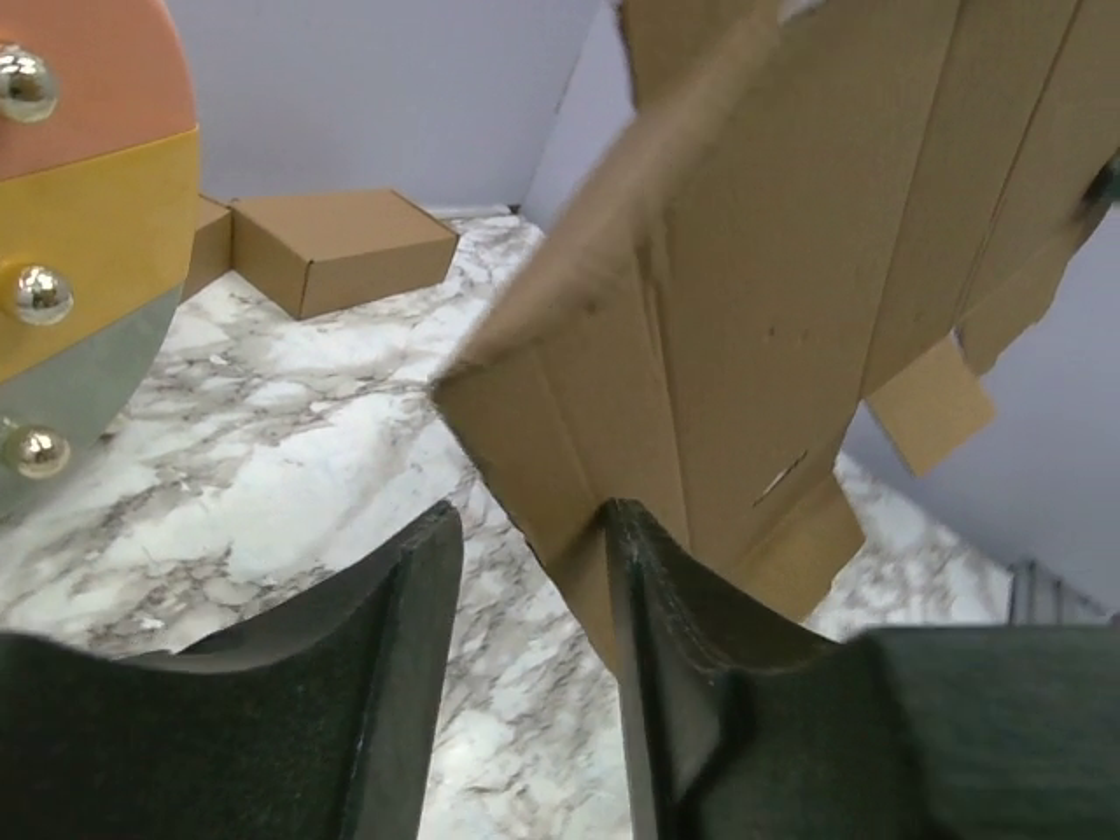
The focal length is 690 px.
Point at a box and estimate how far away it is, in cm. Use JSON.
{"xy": [324, 252], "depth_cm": 52.1}
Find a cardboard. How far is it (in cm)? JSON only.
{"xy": [212, 254], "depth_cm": 50.6}
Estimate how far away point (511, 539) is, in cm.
44.7
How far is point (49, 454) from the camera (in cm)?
28.4
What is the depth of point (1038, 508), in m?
0.71
